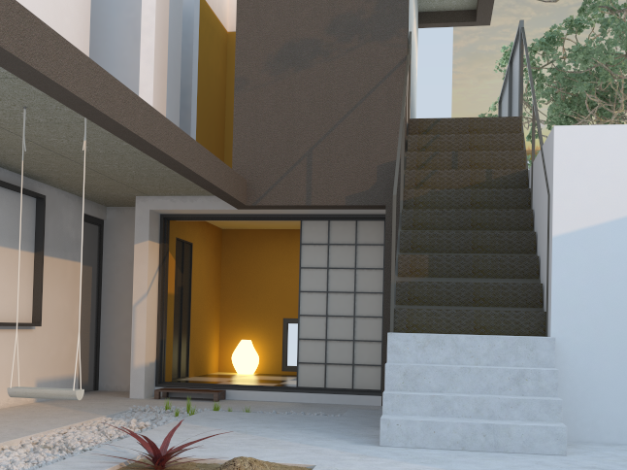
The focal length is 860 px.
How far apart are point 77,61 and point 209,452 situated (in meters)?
2.35

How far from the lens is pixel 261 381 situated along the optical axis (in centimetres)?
1044

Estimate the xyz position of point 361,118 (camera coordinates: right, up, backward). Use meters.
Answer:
(0.47, 1.15, -8.69)

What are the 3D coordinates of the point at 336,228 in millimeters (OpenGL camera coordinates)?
(246, 64, -9403)

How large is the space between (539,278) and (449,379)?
4.83ft

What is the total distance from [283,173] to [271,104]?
0.72 m

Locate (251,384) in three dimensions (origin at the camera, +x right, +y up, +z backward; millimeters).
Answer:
(-718, -1738, -9878)

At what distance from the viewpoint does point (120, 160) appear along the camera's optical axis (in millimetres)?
7265

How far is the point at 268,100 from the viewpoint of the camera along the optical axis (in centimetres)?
885

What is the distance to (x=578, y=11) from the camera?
376 inches

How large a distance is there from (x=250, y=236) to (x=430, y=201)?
4.92 meters

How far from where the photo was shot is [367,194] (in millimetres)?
8600

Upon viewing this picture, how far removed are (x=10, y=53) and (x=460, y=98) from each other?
58.8 ft

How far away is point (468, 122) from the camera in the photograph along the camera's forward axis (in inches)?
346

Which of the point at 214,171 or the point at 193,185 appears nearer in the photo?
the point at 214,171

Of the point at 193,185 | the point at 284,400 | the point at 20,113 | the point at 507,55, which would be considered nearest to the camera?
the point at 20,113

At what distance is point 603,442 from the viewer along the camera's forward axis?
19.7 feet

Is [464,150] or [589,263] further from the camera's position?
[464,150]

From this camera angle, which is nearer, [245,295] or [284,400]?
[284,400]

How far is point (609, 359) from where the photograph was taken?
19.9 feet

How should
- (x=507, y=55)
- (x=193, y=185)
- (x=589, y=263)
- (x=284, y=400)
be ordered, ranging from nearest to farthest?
(x=589, y=263)
(x=193, y=185)
(x=284, y=400)
(x=507, y=55)

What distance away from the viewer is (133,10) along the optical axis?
10.4 metres

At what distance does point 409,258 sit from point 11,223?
3666mm
